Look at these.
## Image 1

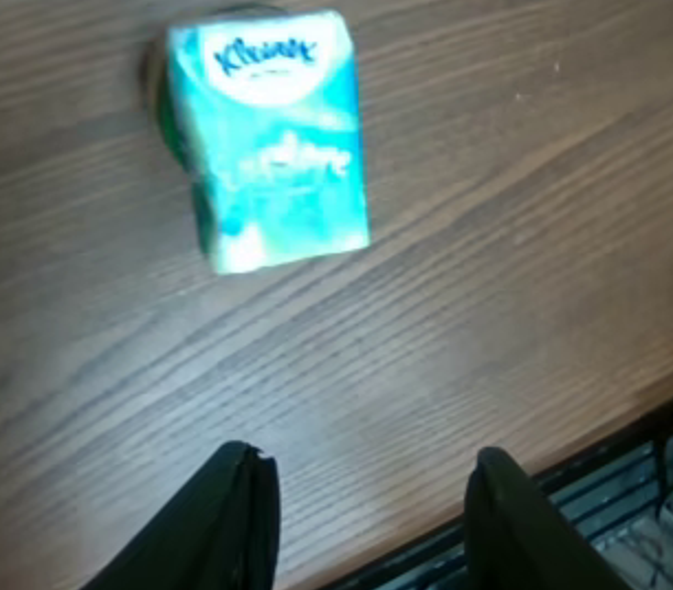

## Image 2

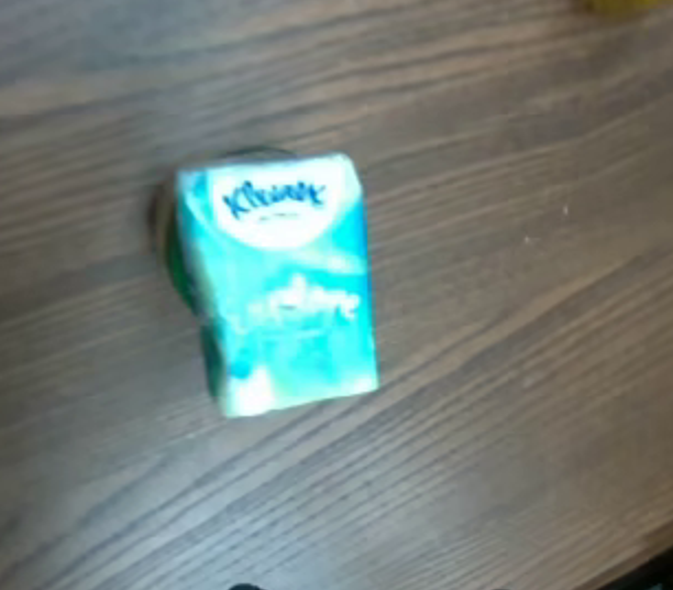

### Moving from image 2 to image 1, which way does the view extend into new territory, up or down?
Down

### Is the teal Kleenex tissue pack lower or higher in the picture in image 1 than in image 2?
Higher

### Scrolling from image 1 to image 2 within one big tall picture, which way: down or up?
Up

